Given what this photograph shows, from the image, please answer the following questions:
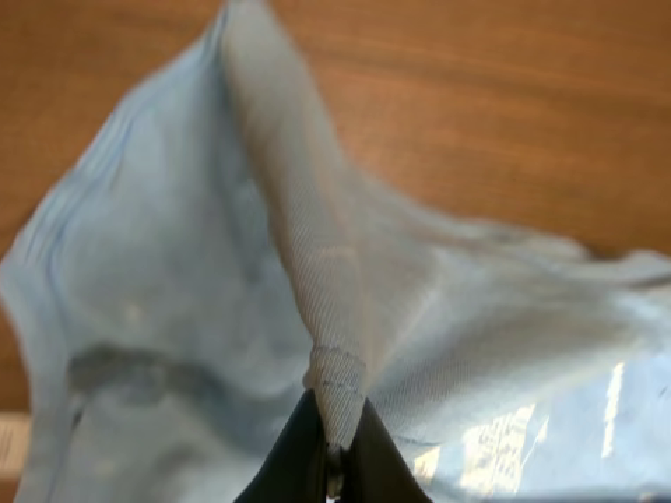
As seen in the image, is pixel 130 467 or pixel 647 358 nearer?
pixel 130 467

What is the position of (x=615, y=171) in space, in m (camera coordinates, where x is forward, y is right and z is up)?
(0.265, 0.166, 0.048)

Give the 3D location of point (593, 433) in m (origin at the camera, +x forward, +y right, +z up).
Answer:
(0.257, 0.148, -0.105)

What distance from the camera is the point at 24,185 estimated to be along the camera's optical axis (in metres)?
0.199

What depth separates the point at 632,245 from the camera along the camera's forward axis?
0.886 ft

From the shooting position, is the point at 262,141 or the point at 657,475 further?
the point at 657,475

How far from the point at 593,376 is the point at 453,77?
7.17 inches

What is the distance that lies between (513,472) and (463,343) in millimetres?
85

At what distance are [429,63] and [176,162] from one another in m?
0.138

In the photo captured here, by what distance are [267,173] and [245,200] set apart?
17 mm

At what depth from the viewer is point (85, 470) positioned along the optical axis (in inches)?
8.26

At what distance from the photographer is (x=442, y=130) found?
0.789 ft

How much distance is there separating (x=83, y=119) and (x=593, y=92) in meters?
0.270

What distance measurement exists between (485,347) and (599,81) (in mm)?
167

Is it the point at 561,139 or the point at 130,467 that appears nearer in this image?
the point at 130,467

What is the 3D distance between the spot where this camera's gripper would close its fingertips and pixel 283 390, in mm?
137

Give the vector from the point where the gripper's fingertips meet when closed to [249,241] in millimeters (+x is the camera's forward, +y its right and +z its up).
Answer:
(126, -41, 39)

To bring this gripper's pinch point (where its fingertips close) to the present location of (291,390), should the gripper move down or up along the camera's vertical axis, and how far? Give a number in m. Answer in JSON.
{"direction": "down", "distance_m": 0.035}

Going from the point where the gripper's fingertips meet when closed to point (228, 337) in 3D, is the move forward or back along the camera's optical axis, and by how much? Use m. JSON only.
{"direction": "forward", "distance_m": 0.125}

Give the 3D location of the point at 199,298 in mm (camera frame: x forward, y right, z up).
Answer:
(217, -65, -22)

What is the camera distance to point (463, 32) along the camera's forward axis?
0.241 metres

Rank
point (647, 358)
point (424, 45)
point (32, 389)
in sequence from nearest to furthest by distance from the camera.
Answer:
point (32, 389) → point (424, 45) → point (647, 358)

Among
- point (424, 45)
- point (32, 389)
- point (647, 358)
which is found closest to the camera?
point (32, 389)

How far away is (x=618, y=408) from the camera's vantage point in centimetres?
25.9

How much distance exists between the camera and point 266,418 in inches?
8.83

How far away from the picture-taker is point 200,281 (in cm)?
21.7

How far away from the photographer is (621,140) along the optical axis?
265 mm
